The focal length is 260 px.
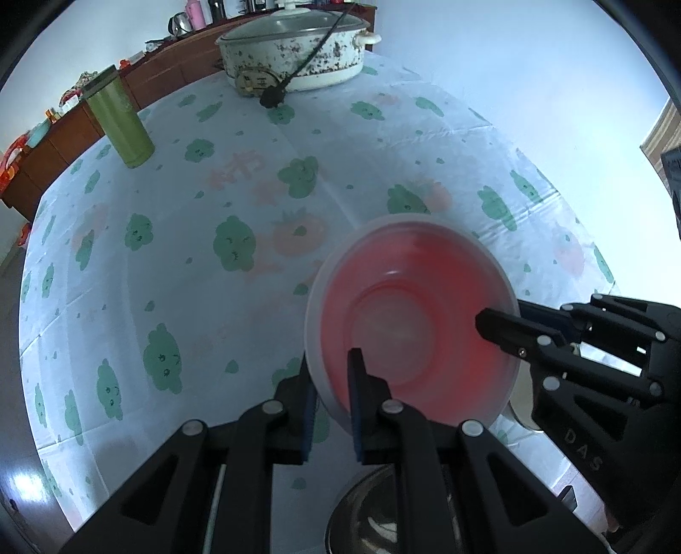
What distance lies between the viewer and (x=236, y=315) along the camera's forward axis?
0.22 meters

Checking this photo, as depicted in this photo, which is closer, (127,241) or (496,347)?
(496,347)

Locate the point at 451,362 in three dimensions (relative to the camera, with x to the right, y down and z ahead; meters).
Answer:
(0.076, 0.045, 0.151)

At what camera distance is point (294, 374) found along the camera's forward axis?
0.662 ft

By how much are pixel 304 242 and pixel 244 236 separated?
0.204 feet

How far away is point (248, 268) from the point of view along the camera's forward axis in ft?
0.77

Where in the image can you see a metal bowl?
[374, 512]

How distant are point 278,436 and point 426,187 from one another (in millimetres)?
289

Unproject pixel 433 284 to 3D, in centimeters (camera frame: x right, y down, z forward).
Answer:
(6.3, -0.4, 15.5)

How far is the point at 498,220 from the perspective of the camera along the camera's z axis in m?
0.26

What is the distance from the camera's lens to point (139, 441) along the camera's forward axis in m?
0.17

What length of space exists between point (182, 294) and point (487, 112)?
1.977 ft

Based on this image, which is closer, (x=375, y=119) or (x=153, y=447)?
(x=153, y=447)

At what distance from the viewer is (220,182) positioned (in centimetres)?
27.4

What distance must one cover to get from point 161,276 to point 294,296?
149 mm

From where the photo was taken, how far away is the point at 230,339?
211 mm

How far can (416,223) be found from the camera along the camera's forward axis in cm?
12.9

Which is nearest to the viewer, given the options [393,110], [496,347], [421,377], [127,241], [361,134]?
[496,347]
